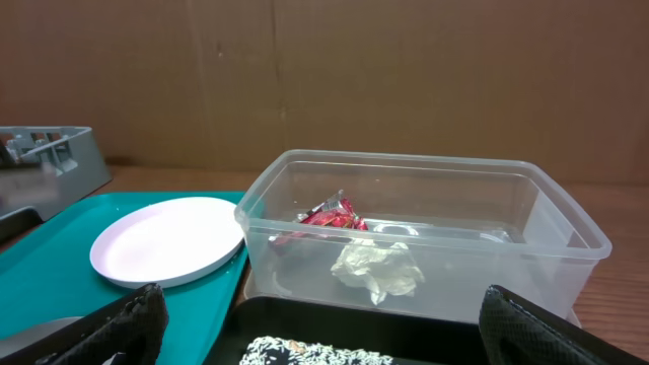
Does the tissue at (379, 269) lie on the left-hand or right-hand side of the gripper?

right

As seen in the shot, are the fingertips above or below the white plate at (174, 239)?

below

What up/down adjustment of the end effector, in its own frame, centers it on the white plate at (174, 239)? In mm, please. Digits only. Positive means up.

-178

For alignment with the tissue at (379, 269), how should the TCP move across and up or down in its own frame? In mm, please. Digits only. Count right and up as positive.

51, -124

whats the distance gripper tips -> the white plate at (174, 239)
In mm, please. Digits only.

390

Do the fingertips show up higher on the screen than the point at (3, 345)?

yes

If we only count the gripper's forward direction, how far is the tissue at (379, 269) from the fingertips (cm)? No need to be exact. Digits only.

17

